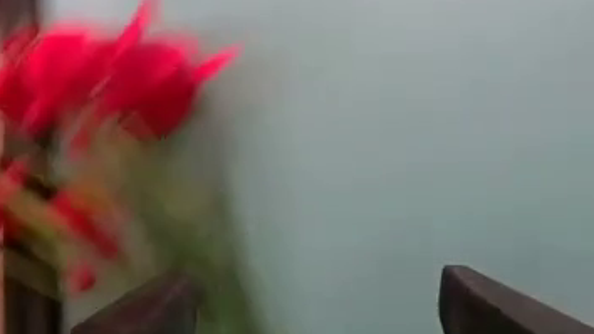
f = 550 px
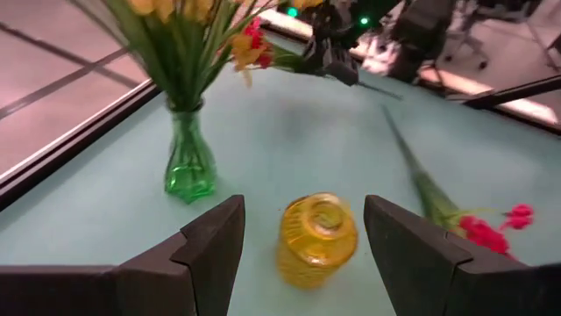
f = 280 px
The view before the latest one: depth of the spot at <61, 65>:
186 millimetres
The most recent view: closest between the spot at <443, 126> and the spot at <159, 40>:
the spot at <159, 40>
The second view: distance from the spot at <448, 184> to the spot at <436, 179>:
17 millimetres
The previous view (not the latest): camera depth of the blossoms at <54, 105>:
187 millimetres
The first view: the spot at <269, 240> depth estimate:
191 millimetres
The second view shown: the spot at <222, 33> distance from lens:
184 millimetres
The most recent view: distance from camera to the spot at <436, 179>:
431 millimetres
